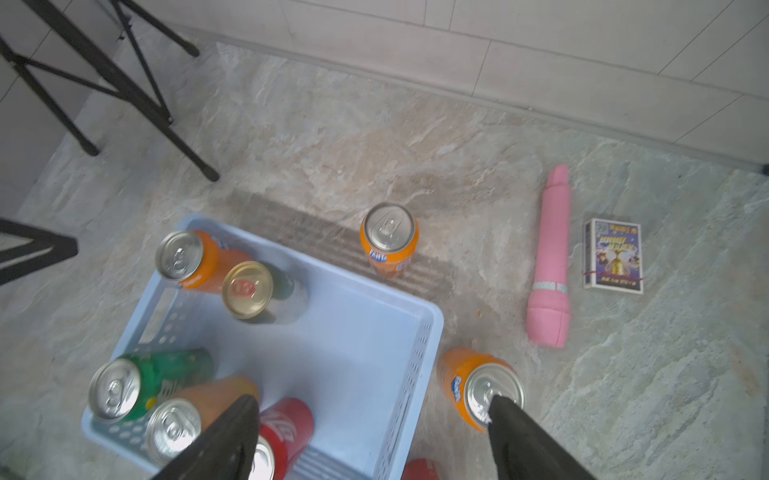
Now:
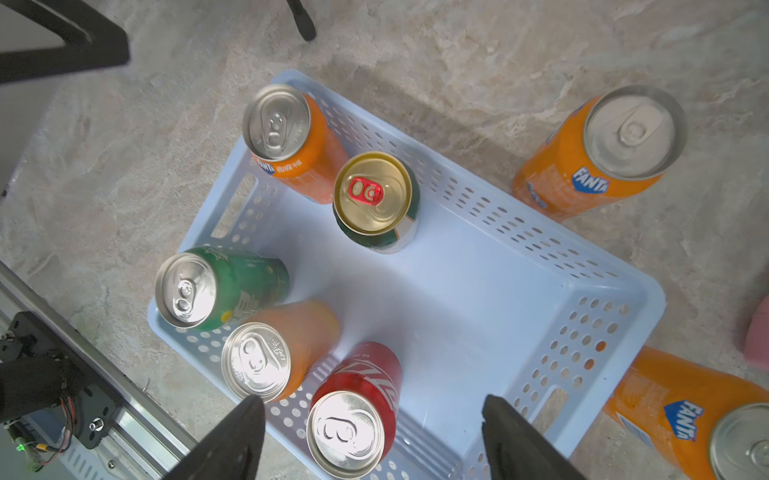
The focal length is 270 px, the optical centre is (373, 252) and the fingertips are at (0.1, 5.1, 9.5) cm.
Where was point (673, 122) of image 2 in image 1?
[408, 217]
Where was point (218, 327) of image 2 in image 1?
[143, 414]
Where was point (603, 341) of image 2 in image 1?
[422, 351]
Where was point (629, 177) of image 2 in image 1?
[395, 250]
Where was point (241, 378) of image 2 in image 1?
[162, 449]
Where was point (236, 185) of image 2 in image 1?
[157, 299]
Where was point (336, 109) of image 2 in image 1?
[226, 234]
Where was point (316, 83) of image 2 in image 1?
[211, 219]
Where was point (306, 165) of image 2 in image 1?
[206, 276]
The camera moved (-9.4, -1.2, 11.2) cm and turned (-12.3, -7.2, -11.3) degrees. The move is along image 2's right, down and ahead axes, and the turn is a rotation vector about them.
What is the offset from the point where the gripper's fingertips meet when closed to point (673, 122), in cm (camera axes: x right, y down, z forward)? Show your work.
In image 1: (408, 217)
Lens distortion: small
Without the rotation = (408, 217) rotated by (12.3, 7.2, 11.3) degrees = (459, 166)
Parallax in x = 459 - 673 = -214 px
Pixels from centre = 459 - 373 = 86 px
Depth = (focal length × move right - pixels from centre × move ahead) / parallax = (270 × (-9.4) - 86 × 11.2) / (-214) = (-2538 - 963.2) / (-214) = -3501.2 / (-214) = 16.4 cm
Right of the camera ≈ 18.2 cm
Down from the camera ≈ -7.4 cm
From the fingertips = (right, down, depth) - fingertips = (18.2, -7.4, 16.4) - (0.1, 5.1, 9.5) = (18.1, -12.5, 6.9) cm
Is that point where the fingertips would close? no
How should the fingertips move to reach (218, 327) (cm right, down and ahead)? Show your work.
In image 1: (143, 414)
Lens distortion: small, but non-square pixels can throw off triangulation
Estimated depth ≈ 22.0 cm
Right of the camera ≈ -12.6 cm
Down from the camera ≈ 5.6 cm
From the fingertips = (right, down, depth) - fingertips = (-12.6, 5.6, 22.0) - (0.1, 5.1, 9.5) = (-12.7, 0.5, 12.5) cm
Is that point where the fingertips would close? no
